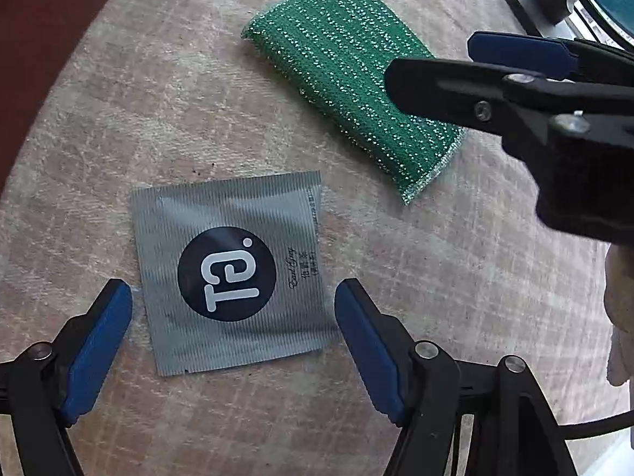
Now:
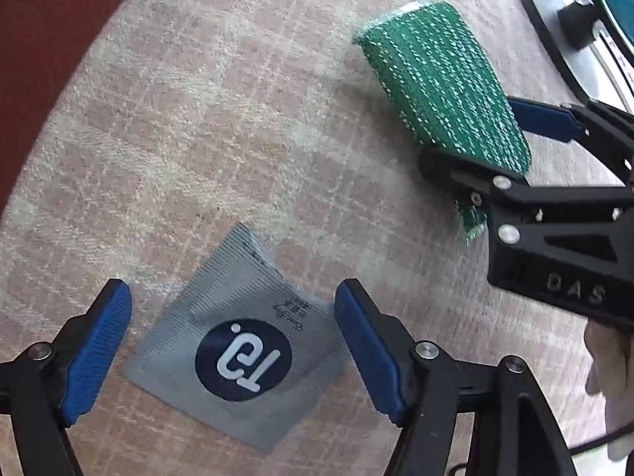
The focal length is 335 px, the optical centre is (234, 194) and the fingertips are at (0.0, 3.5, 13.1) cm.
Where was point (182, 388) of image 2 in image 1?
[187, 343]
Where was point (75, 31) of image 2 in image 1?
[74, 14]
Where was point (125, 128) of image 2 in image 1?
[123, 97]
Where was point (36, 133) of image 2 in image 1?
[38, 107]
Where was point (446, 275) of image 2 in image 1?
[439, 227]
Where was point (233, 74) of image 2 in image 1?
[221, 46]
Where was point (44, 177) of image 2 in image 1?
[46, 145]
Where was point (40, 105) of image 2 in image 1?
[41, 84]
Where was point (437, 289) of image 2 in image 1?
[430, 239]
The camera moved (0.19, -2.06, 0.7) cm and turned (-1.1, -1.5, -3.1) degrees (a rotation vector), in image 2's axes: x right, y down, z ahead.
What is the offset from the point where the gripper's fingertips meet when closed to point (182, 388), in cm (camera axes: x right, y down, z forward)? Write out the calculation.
Same point in image 1: (187, 343)
Lens distortion: too large to triangulate
Estimated depth ~ 11.4 cm
Right of the camera ~ -2.0 cm
Down from the camera ~ 7.6 cm
Offset = (right, down, depth) - fingertips = (-2.0, 7.6, 11.4) - (0.0, 3.5, 13.1) = (-2.0, 4.1, -1.7) cm
Is that point where the fingertips would close? no
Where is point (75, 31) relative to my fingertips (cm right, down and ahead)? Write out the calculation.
Same point in image 1: (74, 14)
Lens distortion: too large to triangulate
Estimated depth ~ 11.4 cm
Right of the camera ~ -6.5 cm
Down from the camera ~ -6.7 cm
Offset = (right, down, depth) - fingertips = (-6.5, -6.7, 11.4) - (0.0, 3.5, 13.1) = (-6.5, -10.2, -1.7) cm
Is that point where the fingertips would close? no
